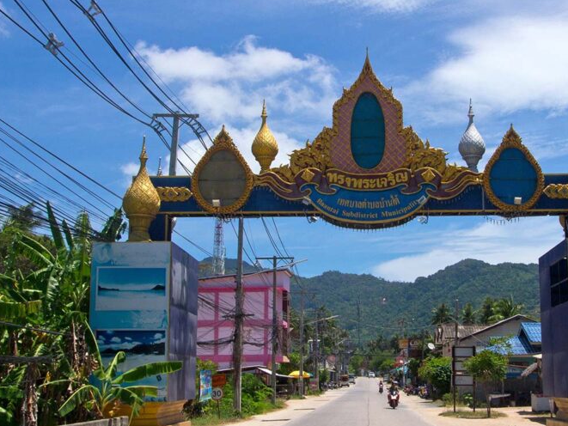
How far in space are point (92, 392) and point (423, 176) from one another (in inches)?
376

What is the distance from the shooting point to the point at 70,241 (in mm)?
22117

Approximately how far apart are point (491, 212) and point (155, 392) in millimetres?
9547

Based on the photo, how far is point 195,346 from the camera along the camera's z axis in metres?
24.0

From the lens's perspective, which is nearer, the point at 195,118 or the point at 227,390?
the point at 195,118

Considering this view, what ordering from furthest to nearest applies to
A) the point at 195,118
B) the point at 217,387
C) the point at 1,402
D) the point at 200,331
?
the point at 200,331
the point at 217,387
the point at 195,118
the point at 1,402

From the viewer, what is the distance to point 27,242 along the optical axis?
67.2ft

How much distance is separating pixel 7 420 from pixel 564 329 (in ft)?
44.1

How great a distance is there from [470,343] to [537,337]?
27.2 ft

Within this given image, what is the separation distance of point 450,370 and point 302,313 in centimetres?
1667

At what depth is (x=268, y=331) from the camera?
235ft

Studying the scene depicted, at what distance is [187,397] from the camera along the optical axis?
76.1ft

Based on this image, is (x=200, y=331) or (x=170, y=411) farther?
(x=200, y=331)

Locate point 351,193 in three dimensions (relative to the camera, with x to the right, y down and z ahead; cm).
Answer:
(176, -50, 2166)

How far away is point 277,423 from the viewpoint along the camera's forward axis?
3660 cm

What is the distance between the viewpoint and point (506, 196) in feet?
70.4

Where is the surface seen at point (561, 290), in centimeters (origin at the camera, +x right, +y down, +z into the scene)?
(745, 209, 2197)

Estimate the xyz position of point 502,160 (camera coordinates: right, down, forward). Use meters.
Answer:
(5.72, -1.39, 21.63)

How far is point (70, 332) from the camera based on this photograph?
812 inches

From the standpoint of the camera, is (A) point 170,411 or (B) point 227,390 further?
(B) point 227,390

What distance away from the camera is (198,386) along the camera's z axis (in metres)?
35.0

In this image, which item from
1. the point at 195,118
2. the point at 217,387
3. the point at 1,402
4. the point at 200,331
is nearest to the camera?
the point at 1,402

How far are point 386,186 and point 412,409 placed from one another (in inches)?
1340
